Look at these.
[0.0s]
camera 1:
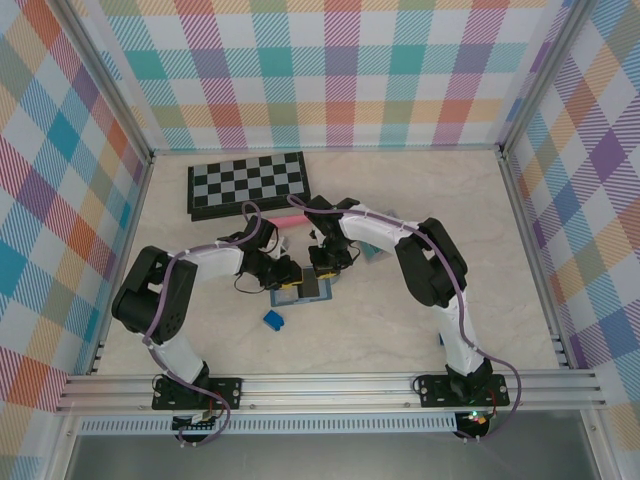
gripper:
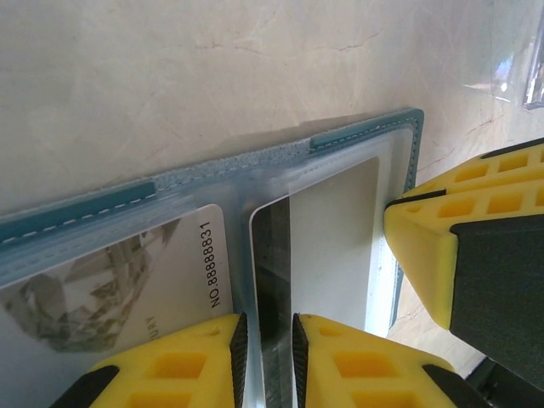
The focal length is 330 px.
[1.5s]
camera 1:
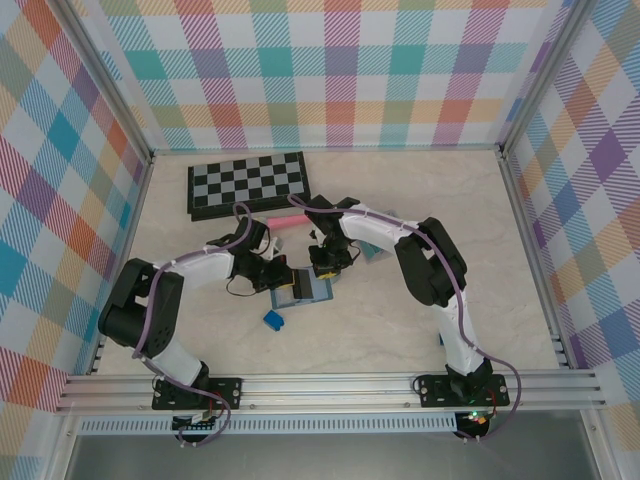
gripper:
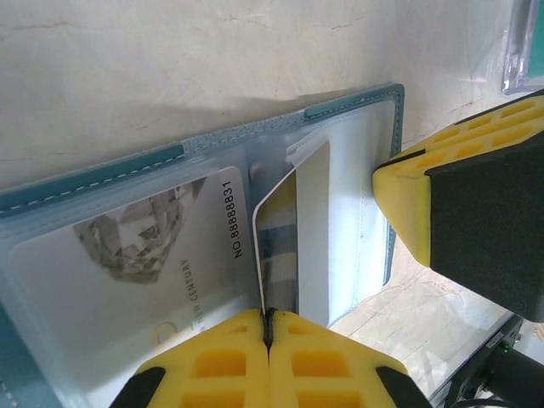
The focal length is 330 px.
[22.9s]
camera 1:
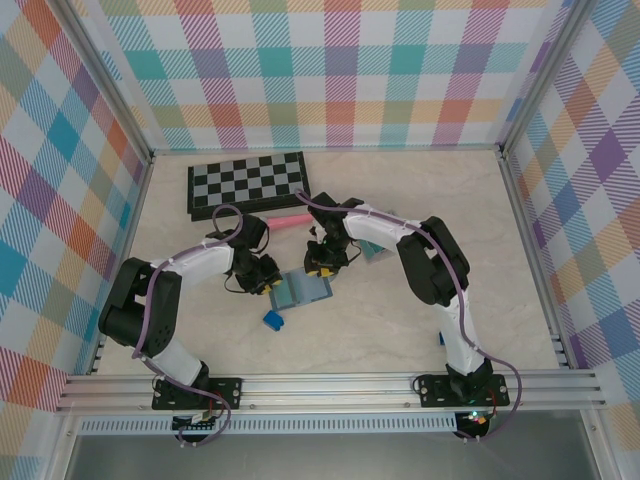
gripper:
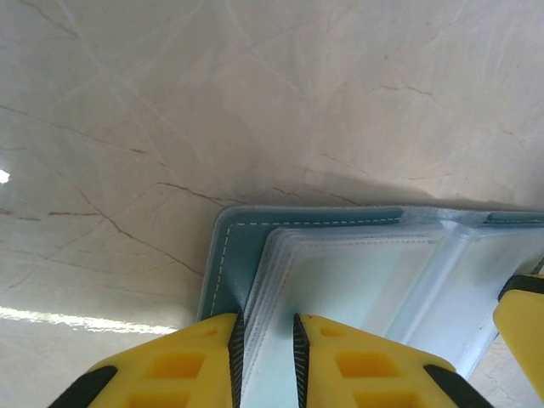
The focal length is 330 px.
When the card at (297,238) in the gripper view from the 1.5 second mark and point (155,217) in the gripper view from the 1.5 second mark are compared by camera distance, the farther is the card at (297,238) in the gripper view from the 1.5 second mark.
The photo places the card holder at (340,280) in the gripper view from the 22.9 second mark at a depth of 9.4 centimetres.
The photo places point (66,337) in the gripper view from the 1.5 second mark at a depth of 8.1 centimetres.
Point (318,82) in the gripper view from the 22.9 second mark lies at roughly 7.6 centimetres from the camera.
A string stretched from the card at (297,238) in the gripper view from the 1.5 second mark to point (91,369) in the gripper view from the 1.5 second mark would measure 7.3 centimetres.
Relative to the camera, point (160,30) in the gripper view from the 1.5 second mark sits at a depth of 7.7 centimetres.
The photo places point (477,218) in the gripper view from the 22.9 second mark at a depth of 12.0 centimetres.
